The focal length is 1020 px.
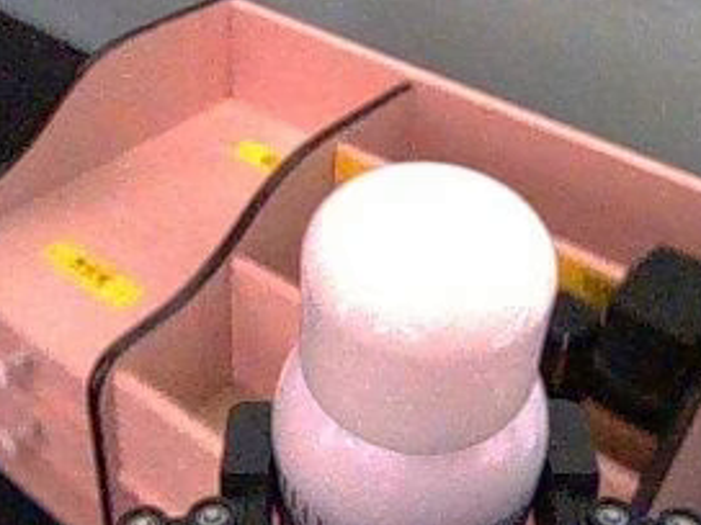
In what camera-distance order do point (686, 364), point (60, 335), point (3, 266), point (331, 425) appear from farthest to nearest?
point (3, 266), point (60, 335), point (686, 364), point (331, 425)

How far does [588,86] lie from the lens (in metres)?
0.484

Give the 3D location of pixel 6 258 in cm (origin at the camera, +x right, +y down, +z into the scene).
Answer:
(-13.3, -0.2, 39.6)

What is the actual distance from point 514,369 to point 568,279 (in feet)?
0.740

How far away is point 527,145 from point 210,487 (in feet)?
0.579

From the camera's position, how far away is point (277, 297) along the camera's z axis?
358 millimetres

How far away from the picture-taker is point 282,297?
356 millimetres

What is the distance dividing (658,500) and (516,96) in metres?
0.268

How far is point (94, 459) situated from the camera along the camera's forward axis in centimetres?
38.6

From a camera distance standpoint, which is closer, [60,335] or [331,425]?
[331,425]

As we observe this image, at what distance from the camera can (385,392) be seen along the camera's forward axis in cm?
12.6

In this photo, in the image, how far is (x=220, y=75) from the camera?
487mm

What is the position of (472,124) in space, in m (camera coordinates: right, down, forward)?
(0.050, -0.057, 0.412)

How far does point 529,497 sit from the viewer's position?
14.7cm

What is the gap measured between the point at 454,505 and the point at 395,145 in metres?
0.300

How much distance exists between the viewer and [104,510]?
378 mm

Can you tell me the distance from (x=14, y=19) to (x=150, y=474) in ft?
1.649

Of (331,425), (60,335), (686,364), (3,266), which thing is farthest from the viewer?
(3,266)

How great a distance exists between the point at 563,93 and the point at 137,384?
264 mm

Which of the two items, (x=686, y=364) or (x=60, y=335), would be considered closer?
(x=686, y=364)

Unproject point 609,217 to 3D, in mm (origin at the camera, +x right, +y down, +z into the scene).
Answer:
(99, -18, 391)

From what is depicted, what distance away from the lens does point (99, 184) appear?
1.440 feet

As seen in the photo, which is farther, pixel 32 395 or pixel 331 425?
pixel 32 395
